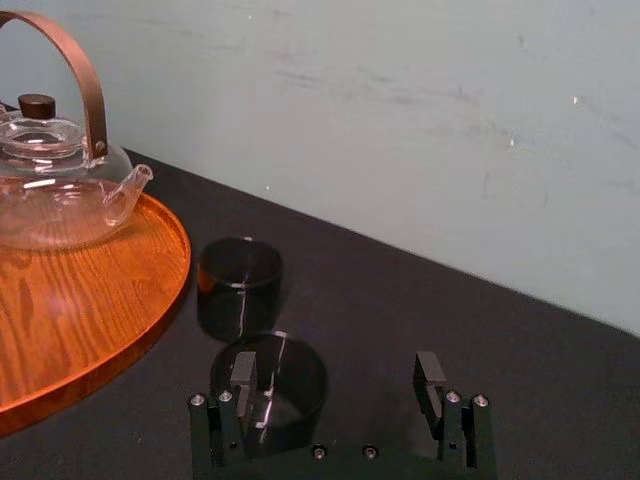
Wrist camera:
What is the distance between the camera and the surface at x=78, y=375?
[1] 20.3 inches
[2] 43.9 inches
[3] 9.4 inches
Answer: 3
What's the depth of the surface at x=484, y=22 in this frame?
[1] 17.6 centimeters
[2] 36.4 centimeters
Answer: 2
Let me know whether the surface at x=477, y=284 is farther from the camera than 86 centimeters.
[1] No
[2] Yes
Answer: 1
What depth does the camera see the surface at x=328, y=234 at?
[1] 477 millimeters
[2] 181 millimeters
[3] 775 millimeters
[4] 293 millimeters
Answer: 1
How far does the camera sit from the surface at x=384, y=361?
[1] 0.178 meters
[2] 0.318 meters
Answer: 2
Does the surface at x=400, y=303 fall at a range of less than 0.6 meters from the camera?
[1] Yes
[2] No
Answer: 1
